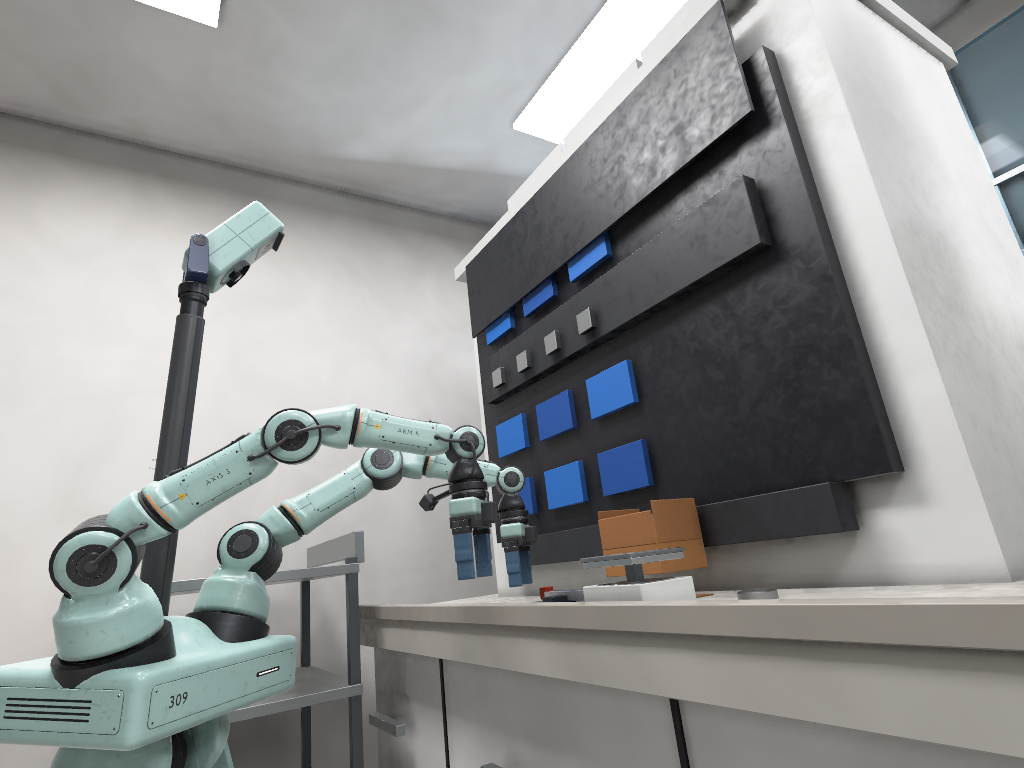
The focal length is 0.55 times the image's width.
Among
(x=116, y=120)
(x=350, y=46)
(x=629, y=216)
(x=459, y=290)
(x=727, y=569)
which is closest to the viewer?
(x=727, y=569)

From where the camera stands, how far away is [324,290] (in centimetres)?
306.9

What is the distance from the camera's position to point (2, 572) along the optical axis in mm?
2086

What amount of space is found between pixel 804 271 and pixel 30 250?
9.585ft

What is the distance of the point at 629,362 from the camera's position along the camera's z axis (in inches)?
61.60

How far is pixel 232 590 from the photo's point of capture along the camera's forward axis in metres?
1.104

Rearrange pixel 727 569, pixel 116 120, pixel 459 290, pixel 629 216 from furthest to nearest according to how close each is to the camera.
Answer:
1. pixel 459 290
2. pixel 116 120
3. pixel 629 216
4. pixel 727 569

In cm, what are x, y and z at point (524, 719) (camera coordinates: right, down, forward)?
(2.8, 73.8, 127.9)

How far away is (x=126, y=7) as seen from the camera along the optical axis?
85.28 inches

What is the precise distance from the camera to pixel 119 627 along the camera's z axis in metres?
0.845

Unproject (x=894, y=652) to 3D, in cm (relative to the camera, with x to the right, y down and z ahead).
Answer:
(39.3, 27.6, 59.8)

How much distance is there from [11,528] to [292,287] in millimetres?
1510

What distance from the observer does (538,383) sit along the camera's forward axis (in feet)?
6.430

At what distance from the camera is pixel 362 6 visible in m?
2.266

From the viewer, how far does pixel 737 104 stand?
1.281 metres

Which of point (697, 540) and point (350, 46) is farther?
point (350, 46)

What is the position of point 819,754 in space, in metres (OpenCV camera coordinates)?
(0.384, 0.463, 0.726)

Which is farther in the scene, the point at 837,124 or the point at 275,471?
the point at 275,471

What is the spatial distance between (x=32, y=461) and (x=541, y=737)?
2.194m

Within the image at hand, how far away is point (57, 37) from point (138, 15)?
352 mm

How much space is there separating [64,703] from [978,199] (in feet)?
6.773

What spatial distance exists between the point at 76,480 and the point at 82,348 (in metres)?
0.554
